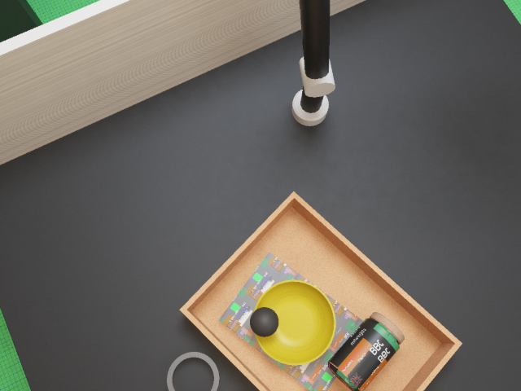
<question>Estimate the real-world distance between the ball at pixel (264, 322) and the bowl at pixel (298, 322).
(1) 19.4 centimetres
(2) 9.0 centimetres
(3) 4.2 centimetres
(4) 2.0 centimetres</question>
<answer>2</answer>
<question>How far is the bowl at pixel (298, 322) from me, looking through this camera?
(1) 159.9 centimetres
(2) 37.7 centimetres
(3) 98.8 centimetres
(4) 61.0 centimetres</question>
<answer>3</answer>
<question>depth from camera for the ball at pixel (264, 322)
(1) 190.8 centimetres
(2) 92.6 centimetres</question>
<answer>2</answer>
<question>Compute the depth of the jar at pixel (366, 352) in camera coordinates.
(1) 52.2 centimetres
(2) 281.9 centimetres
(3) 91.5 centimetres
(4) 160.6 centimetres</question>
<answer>3</answer>
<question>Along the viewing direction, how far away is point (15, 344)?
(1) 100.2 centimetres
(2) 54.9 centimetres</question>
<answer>1</answer>
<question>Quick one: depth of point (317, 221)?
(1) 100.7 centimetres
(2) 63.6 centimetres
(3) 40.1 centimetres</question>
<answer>1</answer>
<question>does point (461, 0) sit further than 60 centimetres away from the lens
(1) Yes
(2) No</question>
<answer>1</answer>
